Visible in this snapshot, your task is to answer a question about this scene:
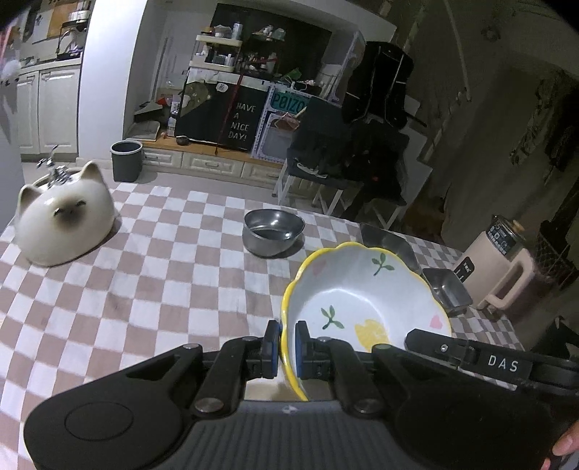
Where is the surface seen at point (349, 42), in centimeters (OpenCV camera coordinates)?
(42.4, -155.7, 139.2)

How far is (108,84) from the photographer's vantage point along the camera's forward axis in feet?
4.16

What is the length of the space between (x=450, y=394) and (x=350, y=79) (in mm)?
2013

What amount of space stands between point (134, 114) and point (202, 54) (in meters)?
0.71

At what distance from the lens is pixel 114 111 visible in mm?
1431

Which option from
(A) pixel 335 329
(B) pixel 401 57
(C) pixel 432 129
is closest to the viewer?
(A) pixel 335 329

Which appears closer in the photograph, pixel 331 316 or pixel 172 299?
pixel 331 316

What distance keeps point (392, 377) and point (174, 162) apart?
2.15 meters

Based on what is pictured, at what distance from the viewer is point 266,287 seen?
1.323 feet

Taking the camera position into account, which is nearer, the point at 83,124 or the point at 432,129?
the point at 83,124

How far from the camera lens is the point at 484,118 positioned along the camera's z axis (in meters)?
1.81

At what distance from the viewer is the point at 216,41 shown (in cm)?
133.6

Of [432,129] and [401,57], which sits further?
[432,129]

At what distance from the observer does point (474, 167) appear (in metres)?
2.17

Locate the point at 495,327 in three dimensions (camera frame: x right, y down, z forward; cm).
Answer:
(53.4, 16.3, 53.4)

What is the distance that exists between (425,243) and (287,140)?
1.50m

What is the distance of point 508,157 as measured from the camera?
5.794 ft

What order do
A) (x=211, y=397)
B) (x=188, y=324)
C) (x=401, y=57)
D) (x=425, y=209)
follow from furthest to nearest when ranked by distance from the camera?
(x=425, y=209)
(x=401, y=57)
(x=188, y=324)
(x=211, y=397)

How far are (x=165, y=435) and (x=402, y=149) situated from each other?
2.31 metres

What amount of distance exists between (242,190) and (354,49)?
137.4cm

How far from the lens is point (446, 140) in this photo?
6.651ft

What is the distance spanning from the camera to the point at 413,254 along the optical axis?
1.774 feet

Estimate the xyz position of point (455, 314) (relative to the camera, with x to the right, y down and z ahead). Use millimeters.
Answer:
(371, 112, 511)
